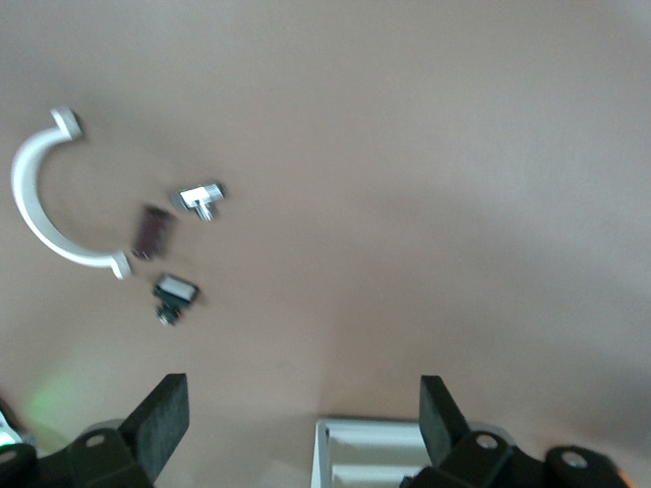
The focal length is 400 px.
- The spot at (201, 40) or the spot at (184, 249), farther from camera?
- The spot at (184, 249)
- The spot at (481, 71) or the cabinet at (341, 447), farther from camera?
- The cabinet at (341, 447)
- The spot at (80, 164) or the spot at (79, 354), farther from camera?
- The spot at (79, 354)
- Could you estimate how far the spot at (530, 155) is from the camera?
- 18 inches
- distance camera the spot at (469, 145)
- 18 inches
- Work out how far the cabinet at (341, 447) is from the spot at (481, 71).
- 21 inches
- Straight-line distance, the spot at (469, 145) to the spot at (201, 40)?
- 13 inches
